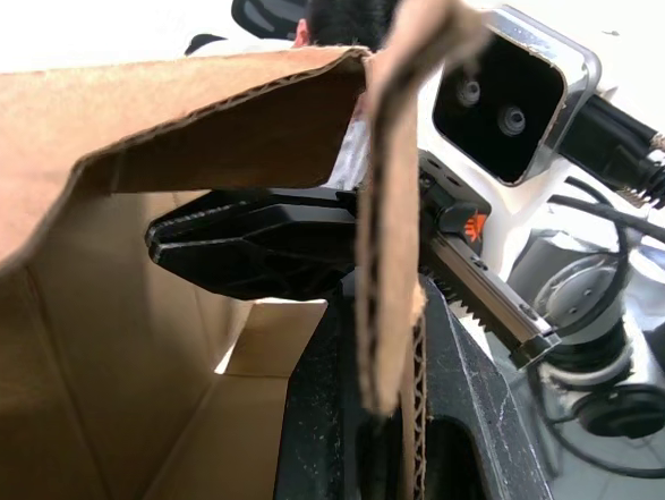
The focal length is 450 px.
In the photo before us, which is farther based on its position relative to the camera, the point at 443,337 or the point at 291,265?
the point at 291,265

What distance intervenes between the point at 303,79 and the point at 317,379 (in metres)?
0.044

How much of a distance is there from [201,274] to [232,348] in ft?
0.332

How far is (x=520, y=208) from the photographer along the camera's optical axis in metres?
0.146

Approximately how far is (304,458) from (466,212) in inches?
3.53

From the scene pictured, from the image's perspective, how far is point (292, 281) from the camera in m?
0.117

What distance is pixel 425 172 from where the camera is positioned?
131 millimetres

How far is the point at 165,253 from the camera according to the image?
3.86 inches

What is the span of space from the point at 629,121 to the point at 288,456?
113 millimetres

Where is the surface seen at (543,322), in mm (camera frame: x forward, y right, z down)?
(112, 53, 18)

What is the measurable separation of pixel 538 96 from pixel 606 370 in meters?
0.237

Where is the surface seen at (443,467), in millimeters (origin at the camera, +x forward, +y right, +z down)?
(61, 15, 30)

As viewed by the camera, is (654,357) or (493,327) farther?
(654,357)

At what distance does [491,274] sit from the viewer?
0.120 m

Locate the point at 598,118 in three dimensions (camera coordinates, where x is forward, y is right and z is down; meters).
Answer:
(0.114, 0.069, -0.034)

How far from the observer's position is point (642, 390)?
0.283 metres

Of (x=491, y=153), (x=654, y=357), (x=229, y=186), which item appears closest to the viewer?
(x=229, y=186)

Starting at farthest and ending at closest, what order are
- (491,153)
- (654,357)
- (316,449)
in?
(654,357) → (491,153) → (316,449)

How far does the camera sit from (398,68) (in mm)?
62

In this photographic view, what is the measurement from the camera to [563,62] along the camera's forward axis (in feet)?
0.365

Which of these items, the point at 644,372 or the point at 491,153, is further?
the point at 644,372

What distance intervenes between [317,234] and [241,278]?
2.2cm

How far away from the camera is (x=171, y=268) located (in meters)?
0.100
